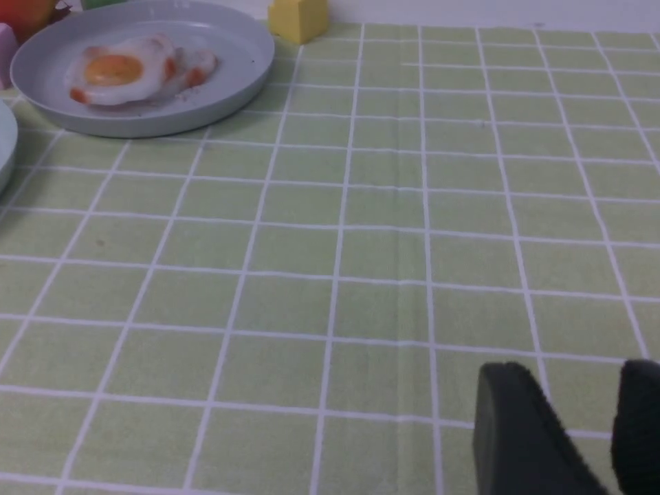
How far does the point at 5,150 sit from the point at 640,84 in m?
0.439

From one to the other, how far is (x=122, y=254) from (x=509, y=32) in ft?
1.232

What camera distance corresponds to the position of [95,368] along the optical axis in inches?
10.88

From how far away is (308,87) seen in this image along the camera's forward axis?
1.513 feet

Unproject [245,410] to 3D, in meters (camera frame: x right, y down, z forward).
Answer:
(-0.036, 0.069, 0.261)

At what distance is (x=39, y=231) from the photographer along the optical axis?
0.343 meters

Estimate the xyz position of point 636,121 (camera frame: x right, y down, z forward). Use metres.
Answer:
(0.207, -0.085, 0.429)

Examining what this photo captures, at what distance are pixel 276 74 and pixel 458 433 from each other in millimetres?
317

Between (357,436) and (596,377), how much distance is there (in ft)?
0.360

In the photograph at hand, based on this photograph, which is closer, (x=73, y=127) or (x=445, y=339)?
(x=445, y=339)

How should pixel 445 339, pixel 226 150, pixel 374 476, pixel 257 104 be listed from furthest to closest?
pixel 257 104
pixel 226 150
pixel 445 339
pixel 374 476

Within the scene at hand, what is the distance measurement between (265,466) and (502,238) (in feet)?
0.589

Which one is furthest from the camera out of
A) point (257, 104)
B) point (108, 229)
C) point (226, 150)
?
point (257, 104)

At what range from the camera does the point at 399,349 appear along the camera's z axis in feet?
0.936

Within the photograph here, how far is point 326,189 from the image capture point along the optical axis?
1.224 ft

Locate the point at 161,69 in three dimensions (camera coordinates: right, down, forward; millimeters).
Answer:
(-118, -125, 441)

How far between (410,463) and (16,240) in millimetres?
239

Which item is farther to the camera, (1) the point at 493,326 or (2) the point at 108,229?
(2) the point at 108,229

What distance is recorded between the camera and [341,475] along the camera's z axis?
0.240 m

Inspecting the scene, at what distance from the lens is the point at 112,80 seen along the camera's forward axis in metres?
0.429

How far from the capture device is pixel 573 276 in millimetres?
321

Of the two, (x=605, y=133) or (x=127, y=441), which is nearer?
(x=127, y=441)

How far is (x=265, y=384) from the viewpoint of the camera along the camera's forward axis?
0.887 feet
